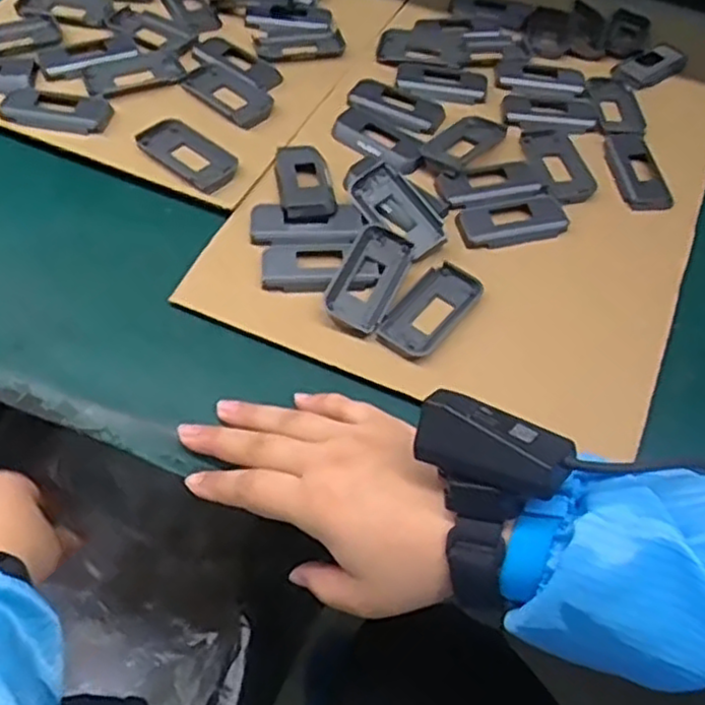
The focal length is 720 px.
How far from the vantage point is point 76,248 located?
1.621 ft

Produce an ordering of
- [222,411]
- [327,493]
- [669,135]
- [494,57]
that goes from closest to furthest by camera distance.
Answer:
[327,493] → [222,411] → [669,135] → [494,57]

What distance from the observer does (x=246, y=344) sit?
44.7 centimetres

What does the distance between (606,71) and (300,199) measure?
31.8 centimetres

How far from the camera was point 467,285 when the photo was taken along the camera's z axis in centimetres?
46.6

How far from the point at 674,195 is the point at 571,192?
7.7 centimetres

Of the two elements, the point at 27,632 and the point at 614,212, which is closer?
the point at 27,632

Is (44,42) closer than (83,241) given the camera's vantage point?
No

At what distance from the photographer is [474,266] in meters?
0.476

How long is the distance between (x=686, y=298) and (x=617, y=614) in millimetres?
251

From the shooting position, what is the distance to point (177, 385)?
437mm

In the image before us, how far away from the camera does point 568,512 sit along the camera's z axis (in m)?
0.323

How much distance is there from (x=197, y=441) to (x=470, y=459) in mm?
159

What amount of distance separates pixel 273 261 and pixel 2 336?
17.2 cm

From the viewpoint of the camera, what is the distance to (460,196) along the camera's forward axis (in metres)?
0.511

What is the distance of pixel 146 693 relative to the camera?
59.3 centimetres

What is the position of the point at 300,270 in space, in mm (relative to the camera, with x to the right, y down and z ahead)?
(-33, -52, 468)

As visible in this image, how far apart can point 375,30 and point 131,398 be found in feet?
1.285

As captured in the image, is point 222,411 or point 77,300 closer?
point 222,411

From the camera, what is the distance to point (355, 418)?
40.0 centimetres

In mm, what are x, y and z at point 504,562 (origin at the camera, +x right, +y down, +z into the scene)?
(71, 97, 331)

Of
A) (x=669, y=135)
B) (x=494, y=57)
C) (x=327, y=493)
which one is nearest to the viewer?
(x=327, y=493)

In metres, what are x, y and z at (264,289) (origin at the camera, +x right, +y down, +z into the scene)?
(-0.056, -0.040, 0.465)
